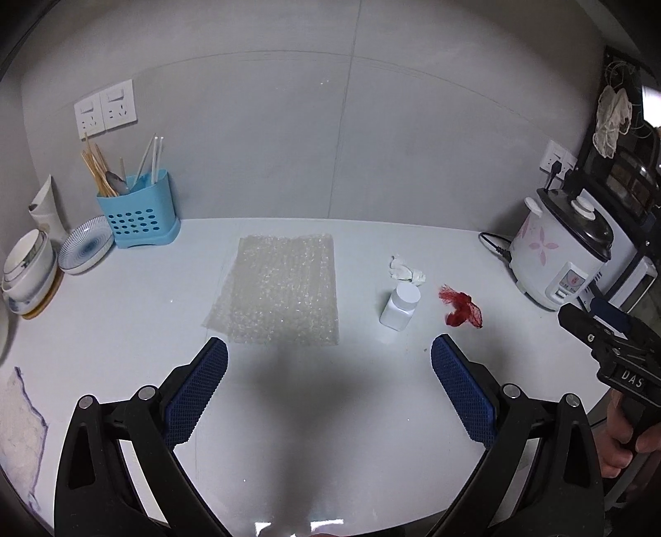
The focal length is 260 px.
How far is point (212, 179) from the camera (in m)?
0.432
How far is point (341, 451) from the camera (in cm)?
24.3
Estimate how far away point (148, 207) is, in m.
0.367
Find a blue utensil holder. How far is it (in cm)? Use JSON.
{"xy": [141, 217], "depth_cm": 37.5}
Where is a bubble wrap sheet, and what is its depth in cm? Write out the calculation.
Location: (279, 295)
Edges: (221, 291), (335, 290)
Size in the image = sqrt((335 - 221)**2 + (291 - 290)**2) = 114 px
Physical size ~ 18.4 cm
Distance = focal length * physical size / size in the image = 260 * 18.4 / 114 = 42.0 cm
